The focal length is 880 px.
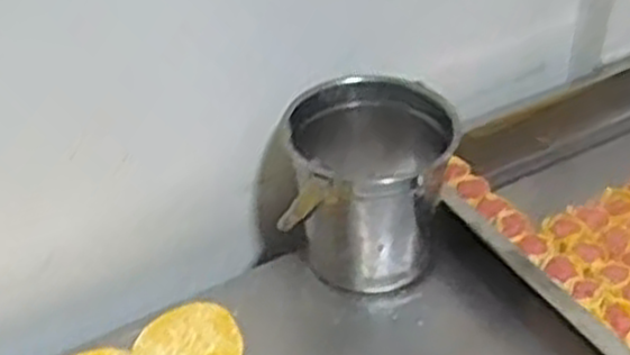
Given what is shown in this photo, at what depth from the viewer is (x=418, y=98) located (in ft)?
2.354

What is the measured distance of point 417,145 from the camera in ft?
2.368

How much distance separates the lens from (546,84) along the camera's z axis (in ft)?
2.806

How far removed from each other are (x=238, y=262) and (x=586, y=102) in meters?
0.363

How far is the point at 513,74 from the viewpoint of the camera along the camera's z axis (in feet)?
2.804

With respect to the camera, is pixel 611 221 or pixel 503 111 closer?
pixel 611 221

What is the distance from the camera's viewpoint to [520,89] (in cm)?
86.1

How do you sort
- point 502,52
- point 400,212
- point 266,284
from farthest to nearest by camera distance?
point 502,52 > point 266,284 > point 400,212

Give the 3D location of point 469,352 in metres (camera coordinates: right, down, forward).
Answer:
(0.116, 0.131, 0.673)

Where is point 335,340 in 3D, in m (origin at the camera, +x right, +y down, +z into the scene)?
(0.016, 0.128, 0.697)

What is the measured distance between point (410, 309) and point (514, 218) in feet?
0.379

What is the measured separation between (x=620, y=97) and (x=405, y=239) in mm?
312

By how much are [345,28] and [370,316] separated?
0.959 ft

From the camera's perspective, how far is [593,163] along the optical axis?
89.7 centimetres

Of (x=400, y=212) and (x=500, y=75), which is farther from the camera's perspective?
(x=500, y=75)

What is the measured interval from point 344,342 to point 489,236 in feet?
0.461

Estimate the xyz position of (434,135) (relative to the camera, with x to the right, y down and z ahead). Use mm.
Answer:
(95, -34, 715)

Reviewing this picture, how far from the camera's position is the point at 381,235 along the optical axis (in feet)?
2.266

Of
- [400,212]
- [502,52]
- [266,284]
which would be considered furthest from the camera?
[502,52]

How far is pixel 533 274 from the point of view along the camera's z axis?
2.209 feet

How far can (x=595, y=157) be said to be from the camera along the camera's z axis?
2.918 feet

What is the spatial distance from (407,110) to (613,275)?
200 millimetres

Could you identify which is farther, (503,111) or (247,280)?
(503,111)
